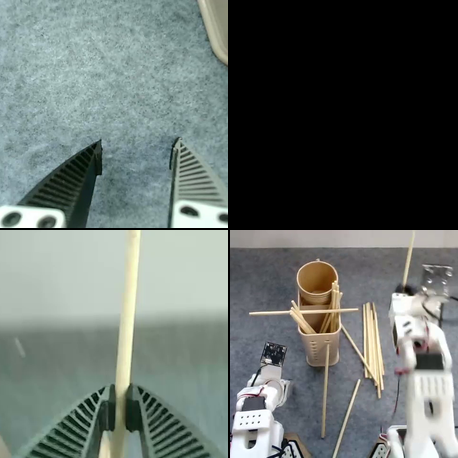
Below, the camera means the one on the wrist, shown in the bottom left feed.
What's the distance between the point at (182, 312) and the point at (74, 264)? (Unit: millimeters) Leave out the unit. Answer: 191
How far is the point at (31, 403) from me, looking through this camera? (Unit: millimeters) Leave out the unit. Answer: 372
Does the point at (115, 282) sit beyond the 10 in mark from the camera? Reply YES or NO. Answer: YES
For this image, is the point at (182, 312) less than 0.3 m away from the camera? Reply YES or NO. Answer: NO
